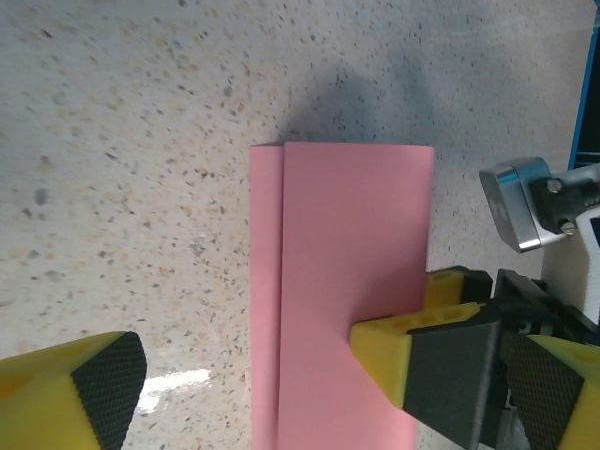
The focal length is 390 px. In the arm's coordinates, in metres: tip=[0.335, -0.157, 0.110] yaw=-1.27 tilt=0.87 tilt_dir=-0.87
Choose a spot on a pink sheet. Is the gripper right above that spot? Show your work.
Pink sheet: at (356, 200)
Spot straight below the gripper: (148, 264)
Error right in the image ≈ 0.082 m
Error up in the image ≈ 0.022 m
Image right, in the arm's axes = (cos(yaw), sin(yaw)) = (cos(-1.27), sin(-1.27)) = (0.296, -0.955)
Image up, in the arm's axes = (-sin(yaw), cos(yaw)) = (0.955, 0.296)
Move = error right × image right + error up × image up = 0.082 × (0.296, -0.955) + 0.022 × (0.955, 0.296) = (0.045, -0.072) m
New position = tip + move = (0.335, -0.157) + (0.045, -0.072) = (0.380, -0.229) m
Distance to move = √(0.045² + (-0.072)²) = 0.085 m
Lined up (within 0.02 m)? 0.085 ≥ 0.02, so no
